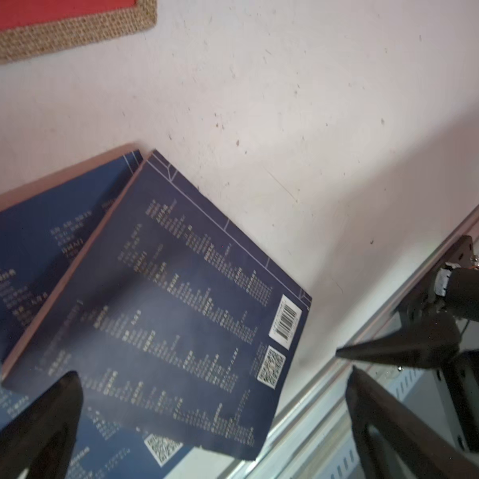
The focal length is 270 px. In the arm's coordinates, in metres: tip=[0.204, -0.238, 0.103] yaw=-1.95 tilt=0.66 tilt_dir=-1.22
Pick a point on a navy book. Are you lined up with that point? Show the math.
Navy book: pixel (171, 315)
Spot straight below the gripper: (148, 320)
Offset right in the picture ≈ 0.015 m
Offset up in the picture ≈ 0.001 m
Picture right, in the arm's axes = (cos(yaw), sin(yaw)) = (cos(-1.95), sin(-1.95)) = (-0.370, -0.929)
Picture up, in the arm's axes = (-sin(yaw), cos(yaw)) = (0.929, -0.370)
Move = offset right × picture right + offset up × picture up = 0.015 × (-0.370, -0.929) + 0.001 × (0.929, -0.370) = (-0.005, -0.014) m
Target = tip + move = (0.204, -0.238) + (-0.005, -0.014) = (0.199, -0.252) m
Distance to move = √((-0.005)² + (-0.014)²) = 0.015 m
Lined up (within 0.02 m)? 0.015 < 0.02, so yes
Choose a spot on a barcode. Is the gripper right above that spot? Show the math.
Barcode: pixel (288, 311)
Spot straight below the gripper: (148, 320)
Offset right in the picture ≈ 0.122 m
Offset up in the picture ≈ -0.017 m (as if seen from straight overhead; perspective puts the point's pixel above the landing spot)
Picture right, in the arm's axes = (cos(yaw), sin(yaw)) = (cos(-1.95), sin(-1.95)) = (-0.370, -0.929)
Picture up, in the arm's axes = (-sin(yaw), cos(yaw)) = (0.929, -0.370)
Move = offset right × picture right + offset up × picture up = 0.122 × (-0.370, -0.929) + (-0.017) × (0.929, -0.370) = (-0.061, -0.107) m
Target = tip + move = (0.204, -0.238) + (-0.061, -0.107) = (0.143, -0.345) m
Distance to move = √((-0.061)² + (-0.107)²) = 0.123 m
Lined up (within 0.02 m)? 0.123 ≥ 0.02, so no
